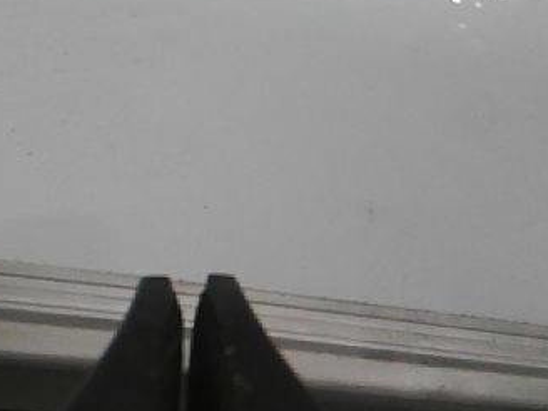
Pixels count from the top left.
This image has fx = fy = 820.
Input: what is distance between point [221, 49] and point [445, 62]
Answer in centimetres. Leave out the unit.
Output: 5.3
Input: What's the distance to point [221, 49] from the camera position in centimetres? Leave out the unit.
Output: 17.8
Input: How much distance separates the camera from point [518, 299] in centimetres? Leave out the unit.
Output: 19.3
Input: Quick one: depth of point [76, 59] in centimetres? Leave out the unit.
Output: 16.9
